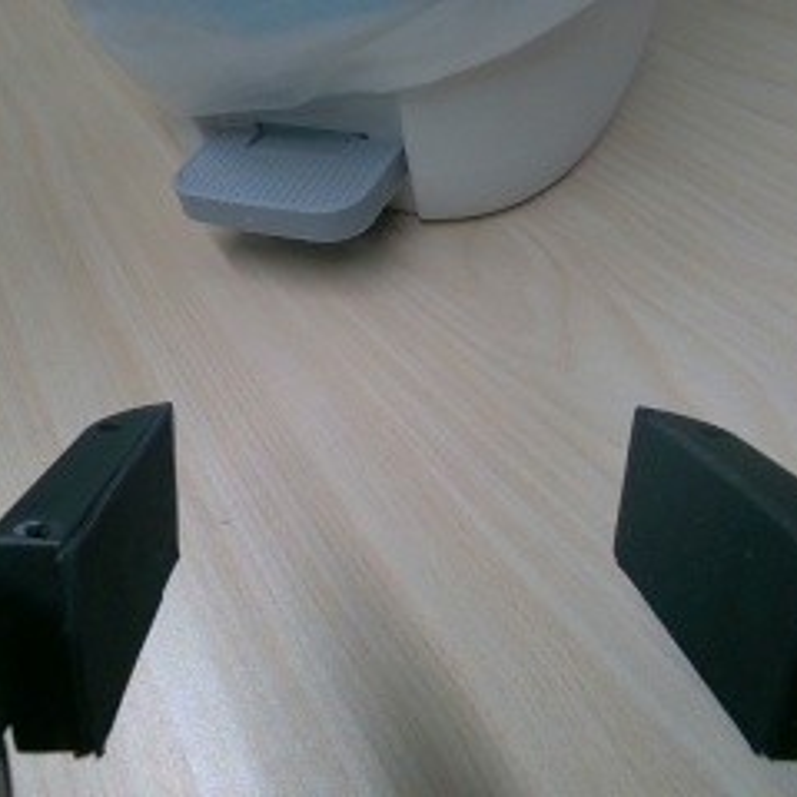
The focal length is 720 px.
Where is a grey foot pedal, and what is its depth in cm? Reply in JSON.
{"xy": [300, 184], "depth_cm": 20.7}
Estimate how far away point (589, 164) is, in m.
0.234
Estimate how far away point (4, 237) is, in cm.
27.5
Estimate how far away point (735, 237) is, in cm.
20.2
